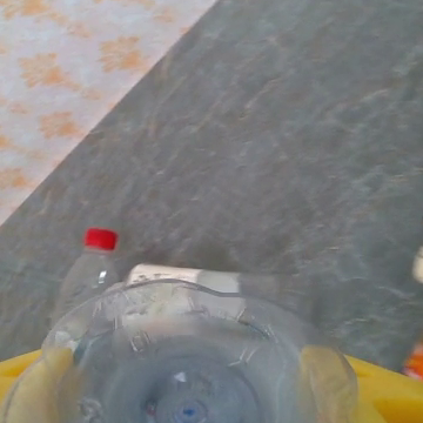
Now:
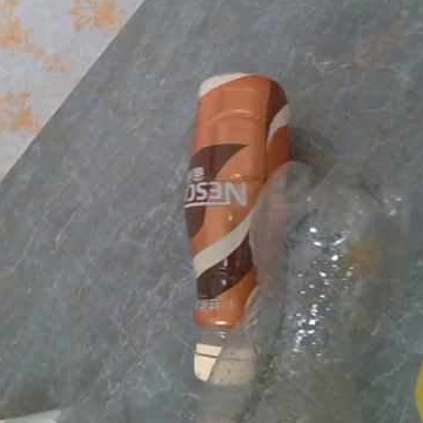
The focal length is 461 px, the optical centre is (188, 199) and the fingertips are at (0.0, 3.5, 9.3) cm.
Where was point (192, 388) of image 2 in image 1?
[395, 284]
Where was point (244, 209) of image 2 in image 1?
out of view
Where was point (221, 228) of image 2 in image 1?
out of view
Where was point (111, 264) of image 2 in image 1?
[311, 144]
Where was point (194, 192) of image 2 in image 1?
out of view
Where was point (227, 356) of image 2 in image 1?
out of view
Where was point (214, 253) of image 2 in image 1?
out of view
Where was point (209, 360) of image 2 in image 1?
out of view
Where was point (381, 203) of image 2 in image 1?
out of view
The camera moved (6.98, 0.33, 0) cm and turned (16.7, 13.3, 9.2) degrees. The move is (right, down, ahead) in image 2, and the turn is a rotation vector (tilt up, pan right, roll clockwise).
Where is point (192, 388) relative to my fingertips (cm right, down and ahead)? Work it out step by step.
In image 1: (395, 284)
Lens distortion: small
With the camera's turn undone = (395, 284) rotated by (-16.7, -13.3, -9.2) degrees = (310, 394)
Disparity in x = 310 - 192 = 118 px
Pixels from centre = 310 - 188 = 122 px
Depth = (focal length * move right - pixels from centre * move ahead) / disparity = (461 * 6.98 - 122 * 0) / 118 = (3217.78 - 0) / 118 = 3217.78 / 118 = 27.3 cm
Right of the camera = (x - centre x) * depth / focal length = (192 - 188) * 27.3 / 461 = 0.2 cm
Down from the camera = (y - centre y) * depth / focal length = (388 - 199) * 27.3 / 461 = 11.2 cm
Offset = (right, down, depth) - fingertips = (0.2, 11.2, 27.3) - (0.0, 3.5, 9.3) = (0.2, 7.7, 18.0) cm
Would the fingertips close on that exact spot? no
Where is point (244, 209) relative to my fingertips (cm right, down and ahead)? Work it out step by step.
In image 1: out of view, so can't triangulate
Estimated depth ≈ 23.3 cm
Right of the camera = (x - centre x) * depth / focal length = (244 - 188) * 23.3 / 461 = 2.8 cm
Down from the camera = (y - centre y) * depth / focal length = (209 - 199) * 23.3 / 461 = 0.5 cm
Offset = (right, down, depth) - fingertips = (2.8, 0.5, 23.3) - (0.0, 3.5, 9.3) = (2.8, -3.0, 14.0) cm
Would the fingertips close on that exact spot? no
